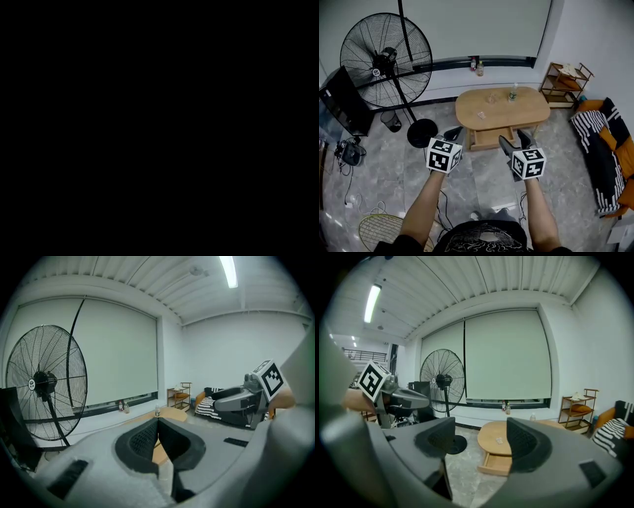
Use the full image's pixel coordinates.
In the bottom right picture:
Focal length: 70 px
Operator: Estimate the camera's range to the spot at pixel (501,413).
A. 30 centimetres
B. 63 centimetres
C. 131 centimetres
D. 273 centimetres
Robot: C
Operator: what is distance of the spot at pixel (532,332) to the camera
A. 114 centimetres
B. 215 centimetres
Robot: A
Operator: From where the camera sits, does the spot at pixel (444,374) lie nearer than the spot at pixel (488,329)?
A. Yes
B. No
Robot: A
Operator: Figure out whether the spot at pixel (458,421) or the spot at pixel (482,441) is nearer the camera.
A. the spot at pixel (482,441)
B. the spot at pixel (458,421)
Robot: A
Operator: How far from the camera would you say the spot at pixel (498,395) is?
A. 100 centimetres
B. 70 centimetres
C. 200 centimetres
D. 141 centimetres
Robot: D
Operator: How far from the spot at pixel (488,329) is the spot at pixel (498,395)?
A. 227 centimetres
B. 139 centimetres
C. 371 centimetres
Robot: B
